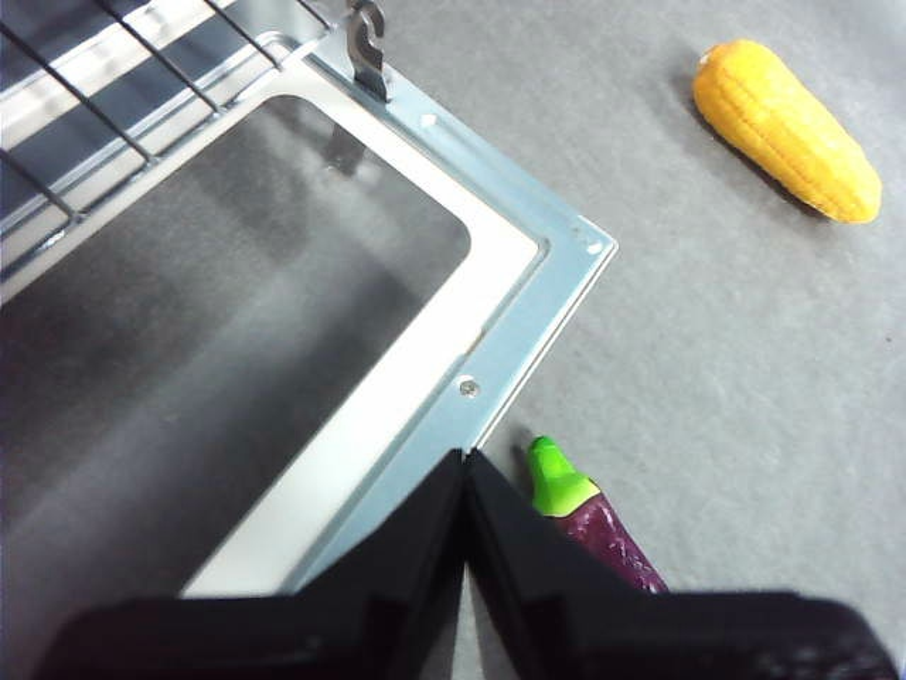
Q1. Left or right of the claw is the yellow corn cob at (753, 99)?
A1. right

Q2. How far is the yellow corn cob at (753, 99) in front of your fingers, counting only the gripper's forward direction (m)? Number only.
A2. 0.269

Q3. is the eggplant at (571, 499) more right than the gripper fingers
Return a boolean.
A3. True

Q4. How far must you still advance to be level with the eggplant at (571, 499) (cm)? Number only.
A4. 11.2

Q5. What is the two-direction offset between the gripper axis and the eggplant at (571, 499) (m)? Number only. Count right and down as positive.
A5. 0.042, 0.077

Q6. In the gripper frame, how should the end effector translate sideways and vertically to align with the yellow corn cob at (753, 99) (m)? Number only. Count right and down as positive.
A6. 0.156, -0.071

